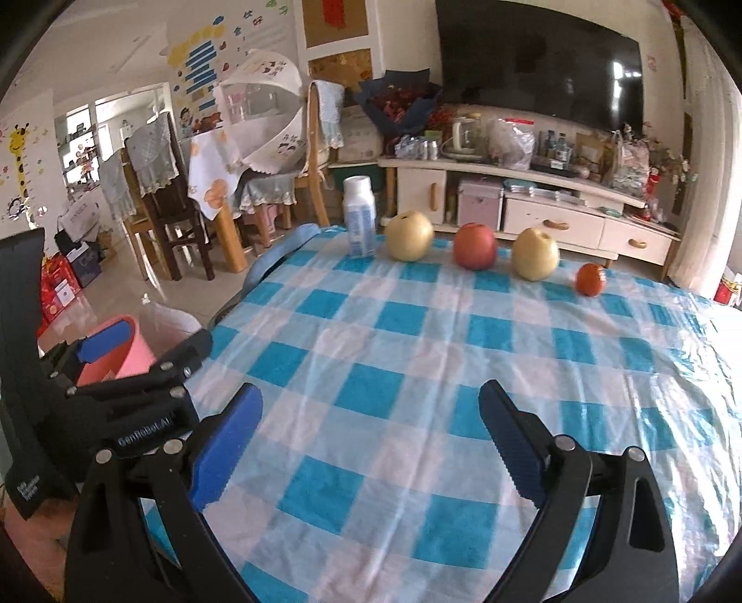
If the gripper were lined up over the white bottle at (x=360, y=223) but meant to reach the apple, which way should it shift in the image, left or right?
right
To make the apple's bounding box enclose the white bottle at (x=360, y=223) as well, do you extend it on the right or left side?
left
